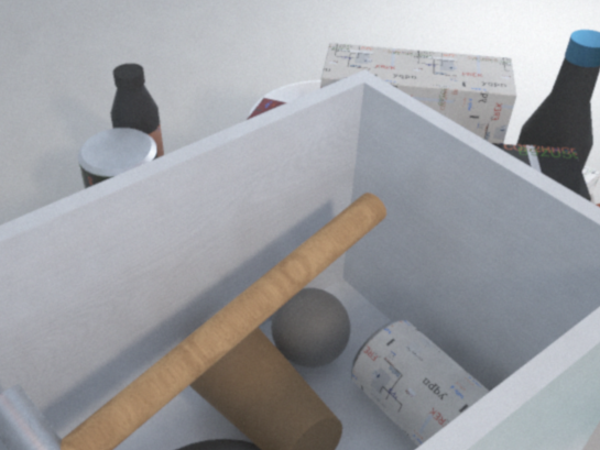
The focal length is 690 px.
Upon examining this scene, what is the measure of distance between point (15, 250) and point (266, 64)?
0.64 metres

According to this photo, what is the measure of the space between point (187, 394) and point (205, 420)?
0.03 meters

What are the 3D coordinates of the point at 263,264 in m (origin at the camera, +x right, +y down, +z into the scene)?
(-0.030, 0.033, 0.569)

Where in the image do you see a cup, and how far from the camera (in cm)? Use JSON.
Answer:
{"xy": [271, 405], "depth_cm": 47.8}

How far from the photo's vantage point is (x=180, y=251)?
19.33 inches

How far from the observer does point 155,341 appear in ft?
1.75

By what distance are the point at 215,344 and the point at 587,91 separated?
0.36 meters

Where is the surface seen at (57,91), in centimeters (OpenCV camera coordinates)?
(-32.7, -18.0, 90.4)

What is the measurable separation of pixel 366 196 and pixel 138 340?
0.675 ft

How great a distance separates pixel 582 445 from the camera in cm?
51.3

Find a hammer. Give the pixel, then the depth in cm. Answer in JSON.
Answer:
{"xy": [156, 386], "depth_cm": 42.2}

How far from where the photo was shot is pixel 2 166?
78.3cm

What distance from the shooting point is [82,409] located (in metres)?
0.52

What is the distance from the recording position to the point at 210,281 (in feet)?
1.75

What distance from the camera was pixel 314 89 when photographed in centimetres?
84.8

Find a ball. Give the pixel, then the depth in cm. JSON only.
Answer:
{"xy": [311, 328], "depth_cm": 54.7}

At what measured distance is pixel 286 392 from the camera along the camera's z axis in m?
0.48
